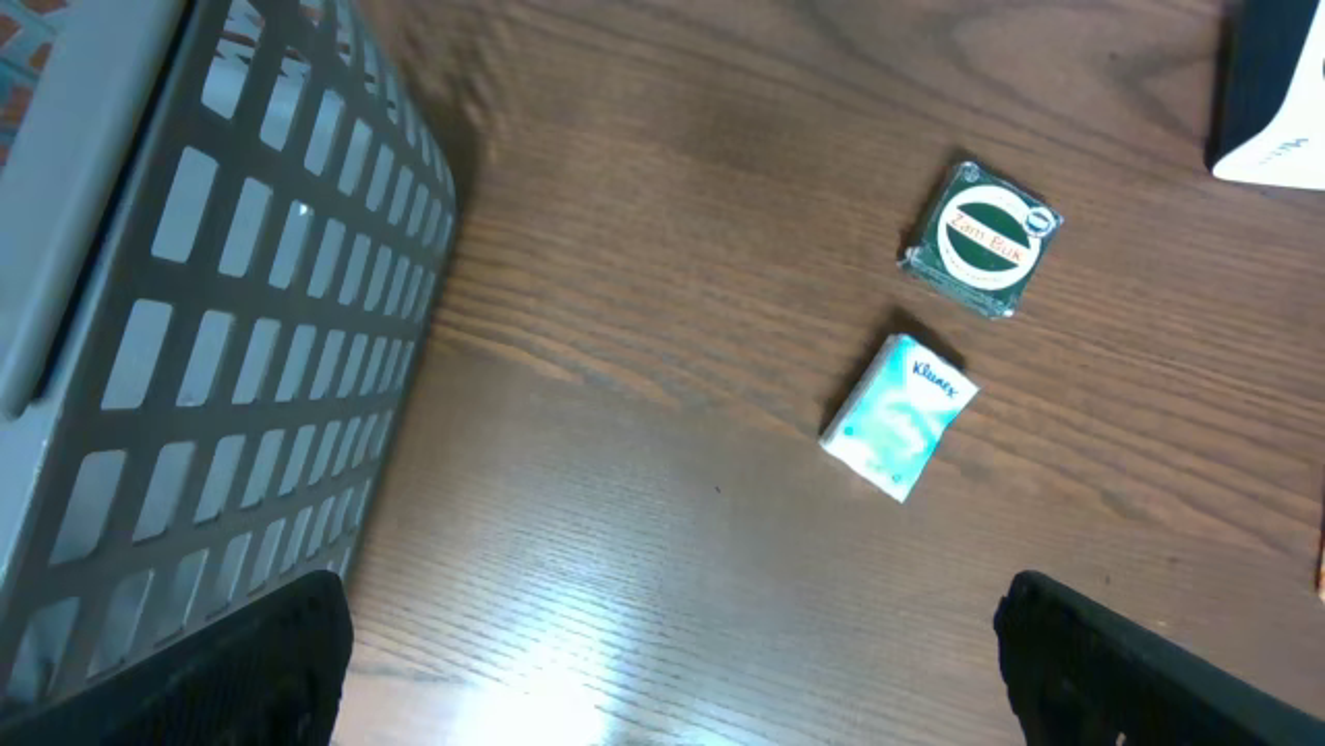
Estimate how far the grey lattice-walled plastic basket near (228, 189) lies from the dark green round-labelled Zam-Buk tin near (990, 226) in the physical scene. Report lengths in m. Straight line: 0.343 m.
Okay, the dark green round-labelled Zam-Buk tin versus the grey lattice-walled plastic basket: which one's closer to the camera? The grey lattice-walled plastic basket sits closer.
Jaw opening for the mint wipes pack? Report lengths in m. About 0.049 m across.
